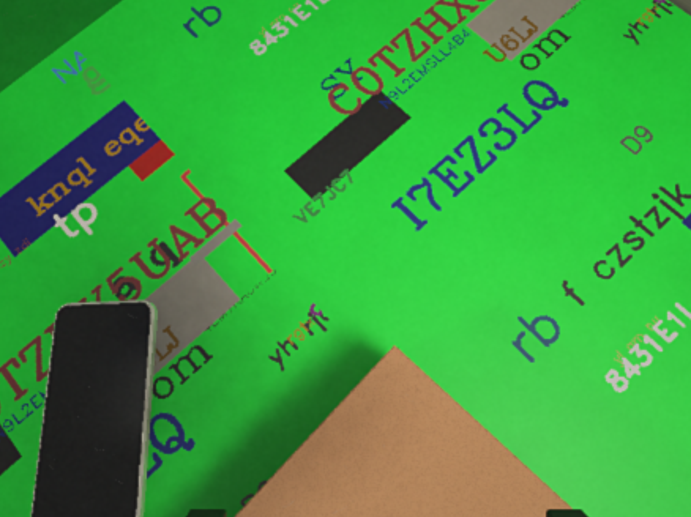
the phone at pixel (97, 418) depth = 0.31 meters
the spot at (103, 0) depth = 1.37 meters
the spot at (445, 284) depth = 0.34 meters
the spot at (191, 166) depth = 0.38 meters
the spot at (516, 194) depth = 0.36 meters
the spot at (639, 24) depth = 0.40 meters
